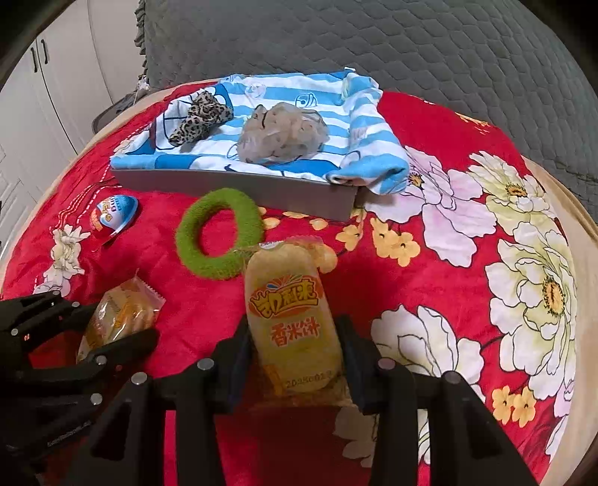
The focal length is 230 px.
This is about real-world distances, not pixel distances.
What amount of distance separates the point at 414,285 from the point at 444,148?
8.63 inches

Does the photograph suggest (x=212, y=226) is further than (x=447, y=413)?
Yes

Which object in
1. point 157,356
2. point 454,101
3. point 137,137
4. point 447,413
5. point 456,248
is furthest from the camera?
point 454,101

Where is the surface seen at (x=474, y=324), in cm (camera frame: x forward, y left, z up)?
(12.0, -12.2, -4.4)

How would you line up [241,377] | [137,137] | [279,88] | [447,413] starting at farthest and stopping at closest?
[279,88] > [137,137] > [241,377] > [447,413]

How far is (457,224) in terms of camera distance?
0.16m

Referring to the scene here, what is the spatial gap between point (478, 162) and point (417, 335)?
0.25 meters

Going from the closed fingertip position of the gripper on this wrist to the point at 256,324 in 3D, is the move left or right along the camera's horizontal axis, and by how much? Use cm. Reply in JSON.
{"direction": "left", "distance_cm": 2.1}

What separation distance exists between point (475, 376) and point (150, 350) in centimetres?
21.8

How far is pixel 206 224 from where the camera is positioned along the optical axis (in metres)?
0.18

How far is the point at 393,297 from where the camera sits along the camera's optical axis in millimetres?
134

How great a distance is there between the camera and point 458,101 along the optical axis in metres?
0.34

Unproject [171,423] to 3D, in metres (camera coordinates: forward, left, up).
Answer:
(0.099, 0.078, -0.100)

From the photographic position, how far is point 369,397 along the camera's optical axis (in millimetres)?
65

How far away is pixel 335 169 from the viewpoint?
0.666ft

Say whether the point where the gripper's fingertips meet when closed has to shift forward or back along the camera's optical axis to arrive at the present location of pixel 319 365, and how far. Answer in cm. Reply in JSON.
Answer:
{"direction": "back", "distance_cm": 3.7}

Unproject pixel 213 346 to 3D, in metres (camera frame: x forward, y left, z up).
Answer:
(0.128, 0.052, -0.052)

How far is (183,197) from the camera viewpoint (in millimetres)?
204

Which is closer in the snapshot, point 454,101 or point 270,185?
point 270,185

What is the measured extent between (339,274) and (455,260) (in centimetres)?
9.3

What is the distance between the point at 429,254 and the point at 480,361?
0.285 feet

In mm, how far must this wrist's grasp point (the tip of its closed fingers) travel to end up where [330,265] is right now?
46

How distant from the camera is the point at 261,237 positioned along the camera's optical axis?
6.27 inches

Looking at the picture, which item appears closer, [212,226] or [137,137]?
[212,226]

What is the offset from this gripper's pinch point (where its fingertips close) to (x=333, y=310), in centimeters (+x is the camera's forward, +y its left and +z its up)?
(0.6, -2.1, 0.7)

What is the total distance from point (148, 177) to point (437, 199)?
0.972 ft

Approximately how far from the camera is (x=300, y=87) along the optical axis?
0.899 feet
